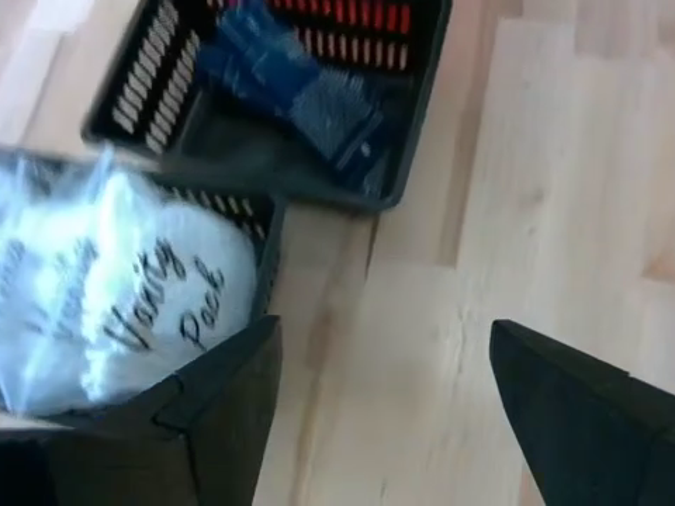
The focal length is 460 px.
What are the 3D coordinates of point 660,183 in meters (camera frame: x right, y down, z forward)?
(0.165, -0.036, 0.228)

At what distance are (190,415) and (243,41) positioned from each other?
0.20m

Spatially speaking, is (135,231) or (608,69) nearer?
(135,231)

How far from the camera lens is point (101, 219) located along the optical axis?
178 mm

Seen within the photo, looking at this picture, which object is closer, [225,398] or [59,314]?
[225,398]

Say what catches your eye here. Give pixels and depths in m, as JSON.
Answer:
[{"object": "white packets", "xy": [75, 309], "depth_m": 0.176}, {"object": "tabletop", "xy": [623, 183], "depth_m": 0.230}]

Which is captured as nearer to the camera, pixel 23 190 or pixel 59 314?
pixel 59 314

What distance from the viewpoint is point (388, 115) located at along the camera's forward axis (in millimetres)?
252

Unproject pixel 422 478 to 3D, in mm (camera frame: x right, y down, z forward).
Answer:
(39, 104, 206)

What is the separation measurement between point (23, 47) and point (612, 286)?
387 millimetres

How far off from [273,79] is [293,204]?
0.07m

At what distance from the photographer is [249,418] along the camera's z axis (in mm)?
83

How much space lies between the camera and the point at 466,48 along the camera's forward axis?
263mm

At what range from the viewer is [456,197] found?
0.787ft

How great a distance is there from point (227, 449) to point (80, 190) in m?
0.15

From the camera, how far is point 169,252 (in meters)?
0.18

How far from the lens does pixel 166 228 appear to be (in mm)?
182

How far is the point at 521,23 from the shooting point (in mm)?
263
